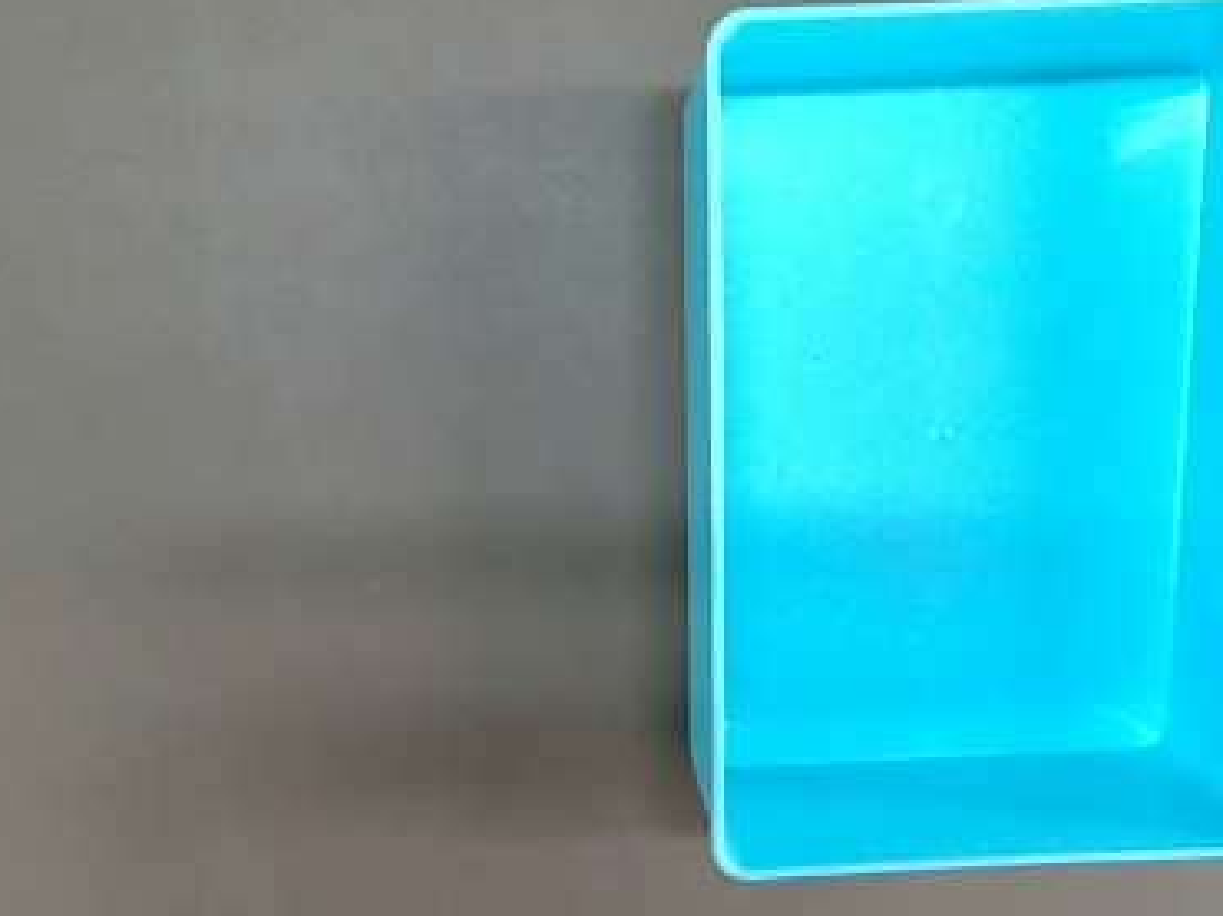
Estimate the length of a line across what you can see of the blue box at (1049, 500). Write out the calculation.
Real span ≈ 32.1 cm
Endpoints: (1044, 1), (1053, 861)
Span in pixels = √((1053 - 1044)² + (861 - 1)²) = 860 px
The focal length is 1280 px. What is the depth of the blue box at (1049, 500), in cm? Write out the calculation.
Distance from the camera = focal length · real span / span in pixels = 1280 · 32.1 / 860 = 47.8 cm
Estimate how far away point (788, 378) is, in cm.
56.1
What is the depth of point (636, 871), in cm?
60.6
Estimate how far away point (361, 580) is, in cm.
57.9
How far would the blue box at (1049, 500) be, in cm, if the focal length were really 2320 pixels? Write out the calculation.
Distance from the camera = focal length · real span / span in pixels = 2320 · 32.1 / 860 = 86.6 cm
